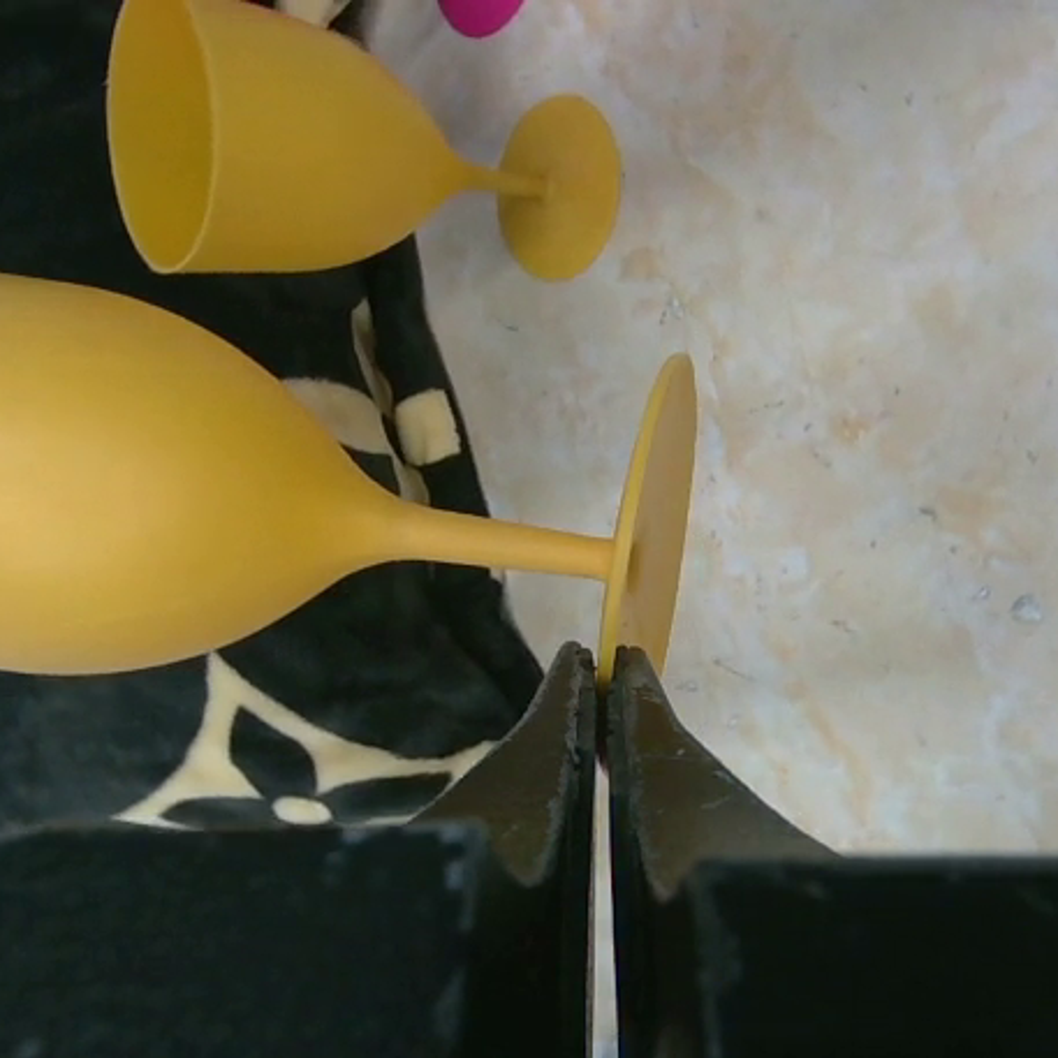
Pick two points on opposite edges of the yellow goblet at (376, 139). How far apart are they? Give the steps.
Physical size ≈ 18.4 cm
Opposite edges: (109, 134), (613, 144)
Size in the image = √((613 − 109)² + (144 − 134)²) = 504 px
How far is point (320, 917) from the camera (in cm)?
3.3
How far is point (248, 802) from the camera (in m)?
0.39
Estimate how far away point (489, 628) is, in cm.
44.9
